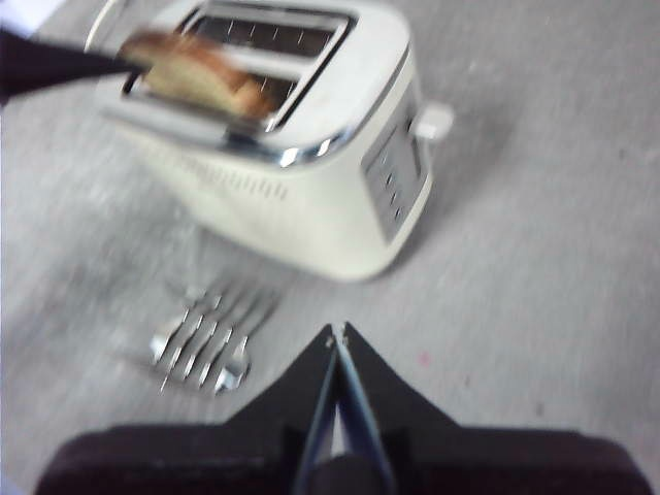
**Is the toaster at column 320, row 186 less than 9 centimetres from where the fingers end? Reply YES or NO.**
NO

